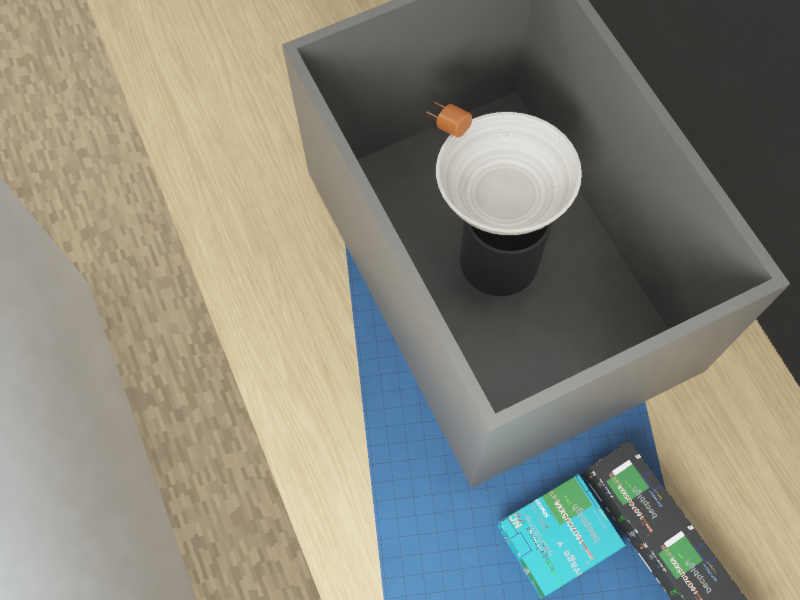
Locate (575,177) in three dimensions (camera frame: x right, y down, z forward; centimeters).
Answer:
(15.8, -11.0, 82.1)

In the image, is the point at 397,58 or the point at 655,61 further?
the point at 655,61

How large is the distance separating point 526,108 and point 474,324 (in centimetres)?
26.5

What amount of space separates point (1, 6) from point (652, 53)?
1.585 meters

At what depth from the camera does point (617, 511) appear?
2.708 ft

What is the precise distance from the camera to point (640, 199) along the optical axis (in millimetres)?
851

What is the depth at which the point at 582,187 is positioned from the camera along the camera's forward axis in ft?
3.168

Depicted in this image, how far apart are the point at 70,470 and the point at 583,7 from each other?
0.865 m

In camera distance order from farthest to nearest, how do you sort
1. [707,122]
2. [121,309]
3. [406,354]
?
[121,309]
[707,122]
[406,354]

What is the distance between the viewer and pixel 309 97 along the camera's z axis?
0.772 metres

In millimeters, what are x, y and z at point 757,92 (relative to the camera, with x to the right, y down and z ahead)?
(473, -275, 1209)

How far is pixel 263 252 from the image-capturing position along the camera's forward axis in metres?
0.958

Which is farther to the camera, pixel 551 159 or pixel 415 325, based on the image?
pixel 551 159

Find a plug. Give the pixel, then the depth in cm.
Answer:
[452,119], 82.5 cm

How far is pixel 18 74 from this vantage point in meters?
2.116

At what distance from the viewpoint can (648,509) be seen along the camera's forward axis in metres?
0.815

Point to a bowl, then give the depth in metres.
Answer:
(509, 173), 0.865 metres

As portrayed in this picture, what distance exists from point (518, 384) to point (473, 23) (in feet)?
1.153

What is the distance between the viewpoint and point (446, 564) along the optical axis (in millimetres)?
836
